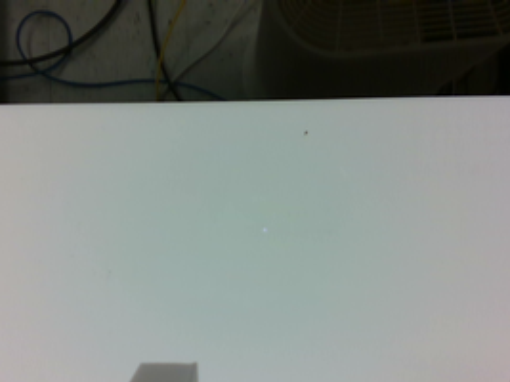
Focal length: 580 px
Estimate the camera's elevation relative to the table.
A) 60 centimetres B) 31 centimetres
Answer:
B
